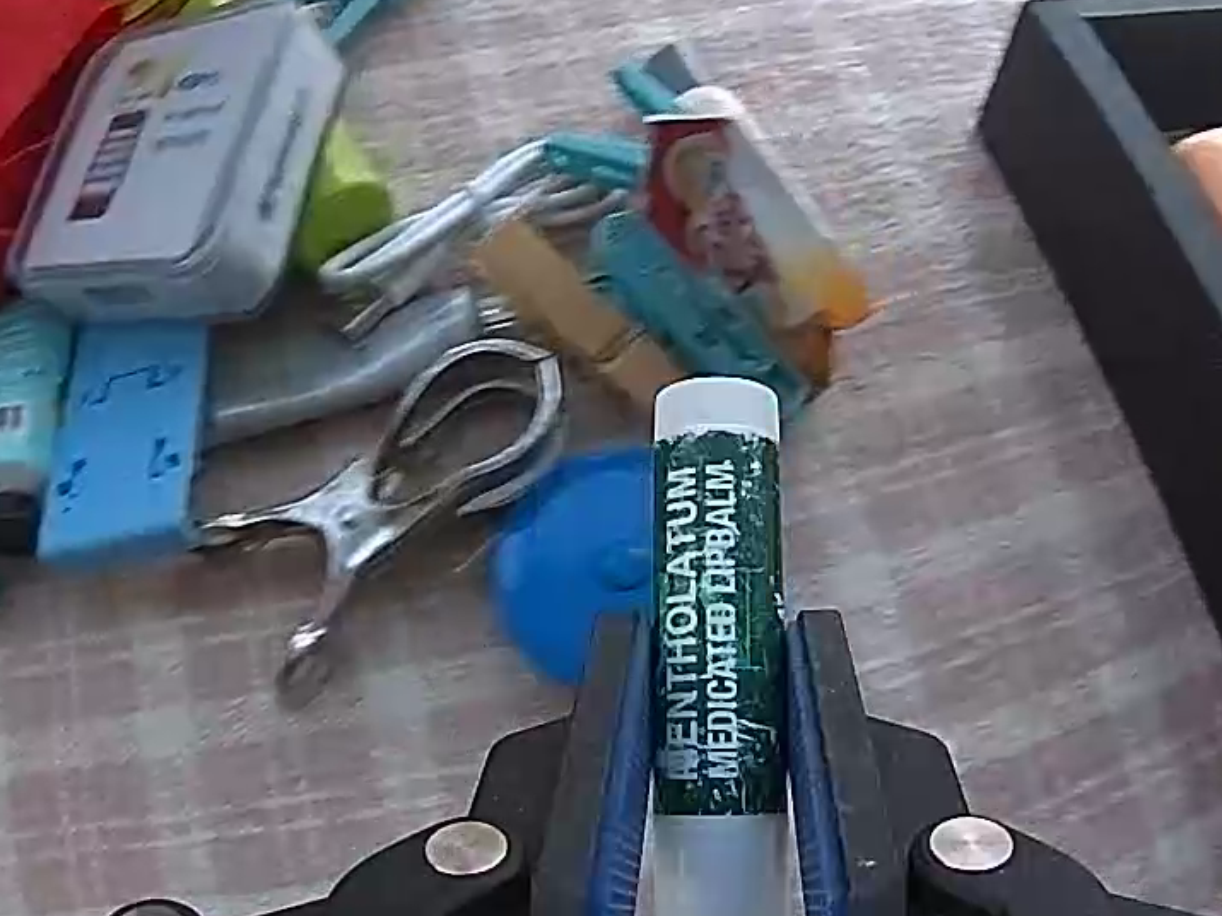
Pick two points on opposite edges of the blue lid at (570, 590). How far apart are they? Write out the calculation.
Physical span ≈ 4.4 cm
Endpoints: (570, 457), (570, 681)
Span in pixels = 681 - 457 = 224 px
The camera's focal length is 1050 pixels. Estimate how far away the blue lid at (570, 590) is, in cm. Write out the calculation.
Distance from the camera = focal length * physical span / span in pixels = 1050 * 4.4 / 224 = 20.6 cm
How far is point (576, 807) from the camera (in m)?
0.083
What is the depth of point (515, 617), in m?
0.188
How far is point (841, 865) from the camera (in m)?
0.079
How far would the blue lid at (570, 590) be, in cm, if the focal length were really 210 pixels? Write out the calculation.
Distance from the camera = focal length * physical span / span in pixels = 210 * 4.4 / 224 = 4.1 cm
